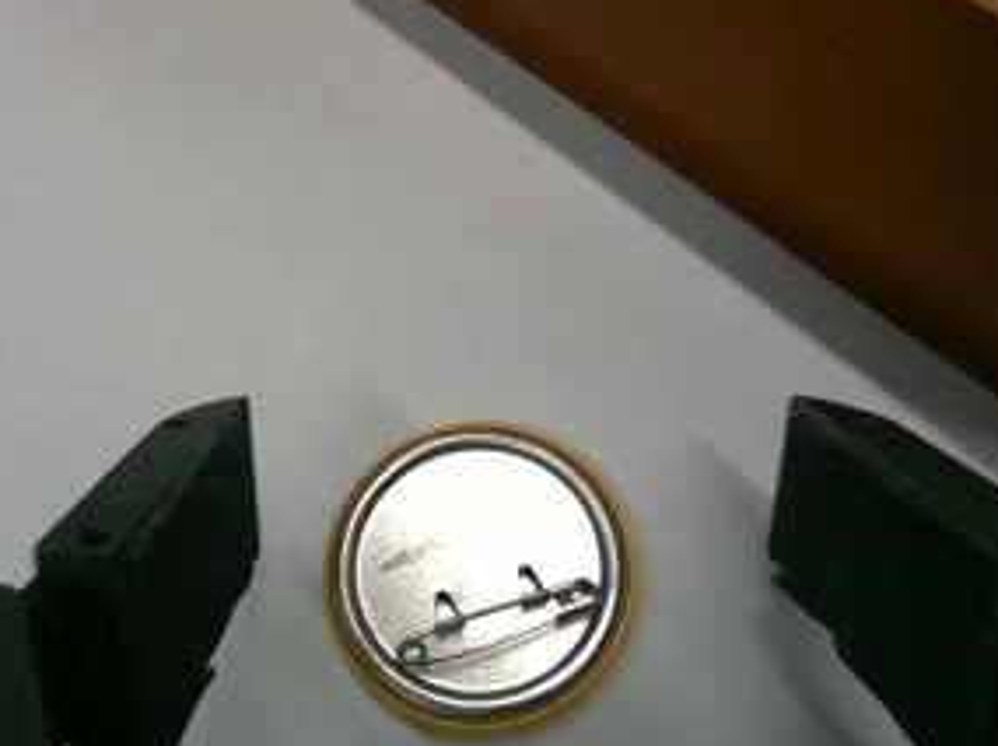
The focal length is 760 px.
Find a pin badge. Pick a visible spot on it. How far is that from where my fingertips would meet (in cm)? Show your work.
Where the fingertips would meet: pixel (506, 450), depth ≈ 11.2 cm
Pin badge: pixel (477, 579), depth ≈ 10.6 cm
Forward = object depth − fingertip depth = 10.6 − 11.2 = -0.6 cm
Right of the fingertips ≈ -0.4 cm
Down from the fingertips ≈ 1.8 cm
Total distance = √(forward² + right² + down²) = √((-0.6)² + (-0.4)² + 1.8²) = 1.9 cm
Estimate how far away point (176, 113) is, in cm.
16.0
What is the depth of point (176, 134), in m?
0.157
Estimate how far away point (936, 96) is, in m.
0.092
